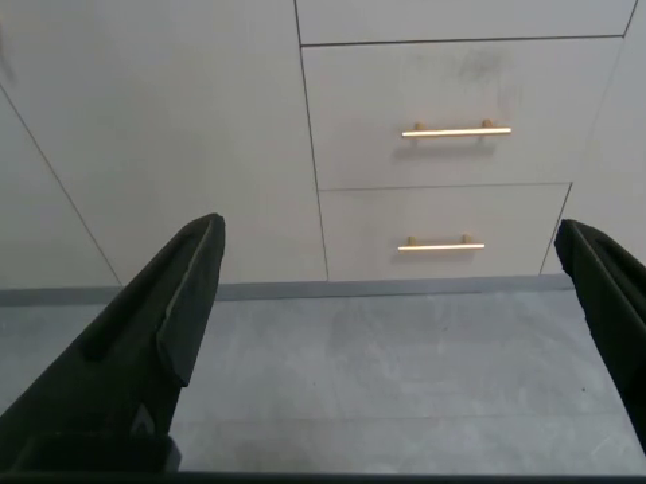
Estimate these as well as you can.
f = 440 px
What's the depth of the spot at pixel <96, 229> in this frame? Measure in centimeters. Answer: 77.0 cm
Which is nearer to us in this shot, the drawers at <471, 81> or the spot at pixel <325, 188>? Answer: the drawers at <471, 81>
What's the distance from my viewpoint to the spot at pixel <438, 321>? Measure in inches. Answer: 32.6 in
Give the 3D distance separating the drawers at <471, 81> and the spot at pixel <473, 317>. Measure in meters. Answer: 0.457 m
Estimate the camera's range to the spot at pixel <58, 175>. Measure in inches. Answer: 27.3 in
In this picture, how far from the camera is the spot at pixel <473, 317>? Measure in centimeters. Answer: 82.2 cm
